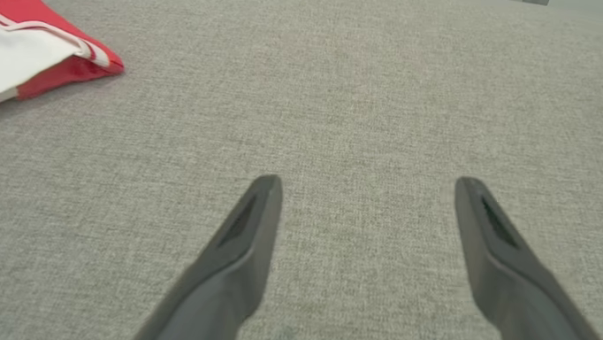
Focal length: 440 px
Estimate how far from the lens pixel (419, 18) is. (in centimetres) 30.9
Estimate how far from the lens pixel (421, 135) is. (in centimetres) 20.8
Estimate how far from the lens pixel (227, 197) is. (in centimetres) 18.2
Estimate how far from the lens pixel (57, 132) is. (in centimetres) 20.7
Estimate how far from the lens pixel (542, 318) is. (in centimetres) 6.3
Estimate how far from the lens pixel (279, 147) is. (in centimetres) 20.1
